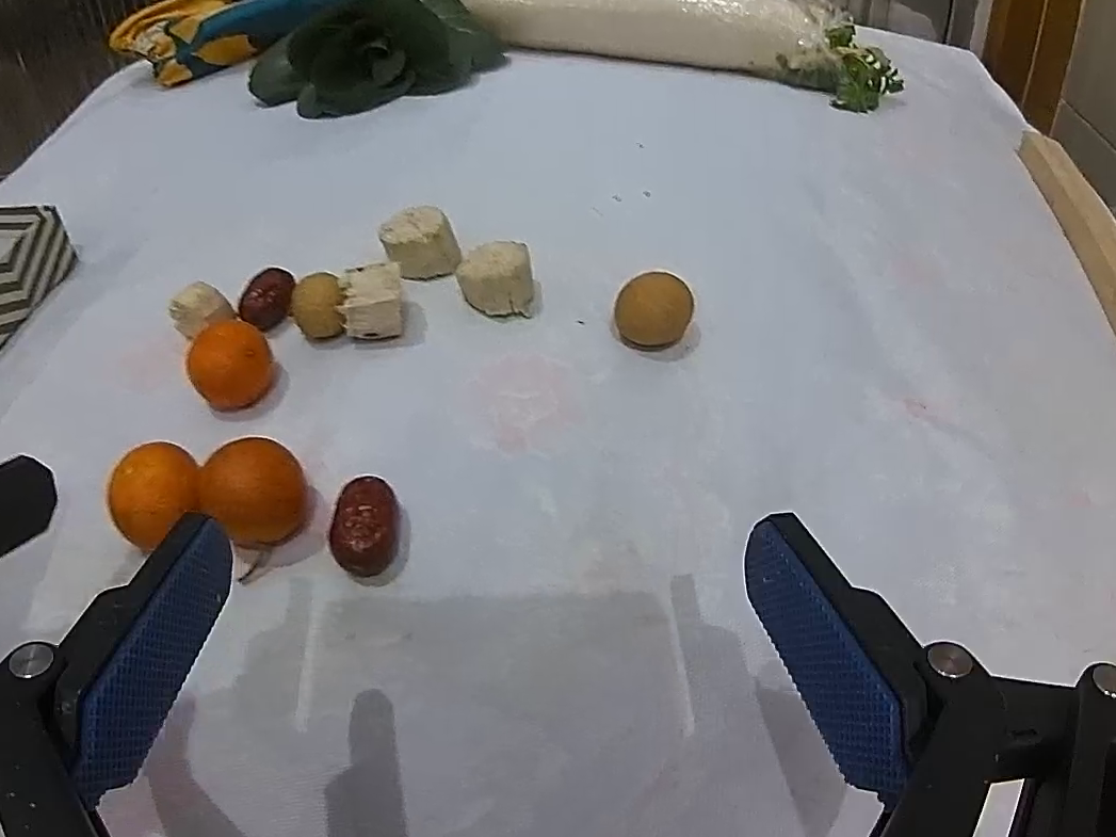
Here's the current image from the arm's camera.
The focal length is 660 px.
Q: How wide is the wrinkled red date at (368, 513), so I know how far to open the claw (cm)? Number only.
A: 1.9
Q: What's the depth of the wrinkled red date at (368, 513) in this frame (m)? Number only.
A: 0.175
